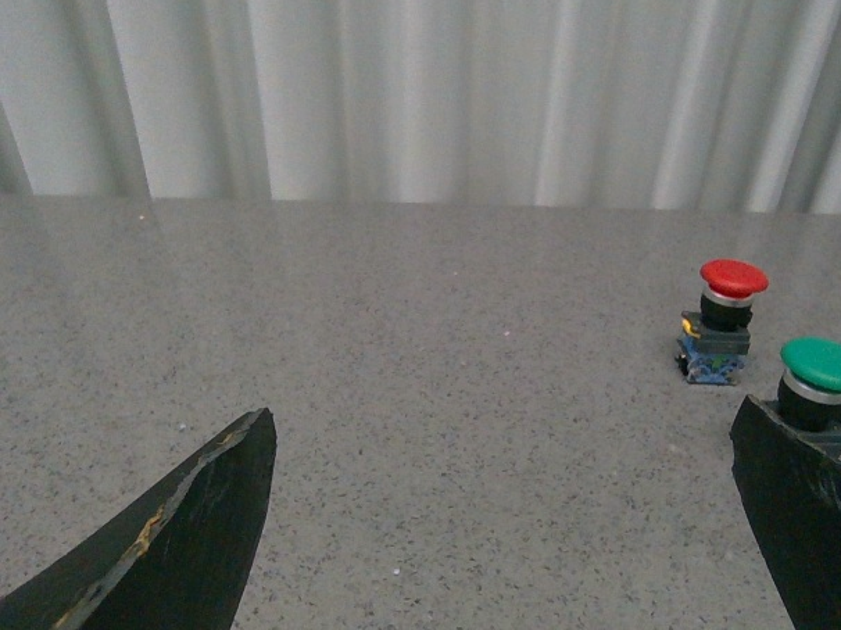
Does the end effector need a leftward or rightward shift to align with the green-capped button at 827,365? right
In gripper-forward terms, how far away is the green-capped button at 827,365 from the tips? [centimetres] 12.5 centimetres
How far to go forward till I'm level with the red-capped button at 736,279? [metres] 0.210 metres
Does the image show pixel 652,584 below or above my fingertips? below
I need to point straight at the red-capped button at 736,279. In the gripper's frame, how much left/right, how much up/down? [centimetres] right 16.3 centimetres and down 8.0 centimetres
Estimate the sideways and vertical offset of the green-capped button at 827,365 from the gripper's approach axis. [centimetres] right 16.6 centimetres and down 7.9 centimetres
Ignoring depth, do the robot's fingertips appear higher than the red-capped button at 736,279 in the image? no
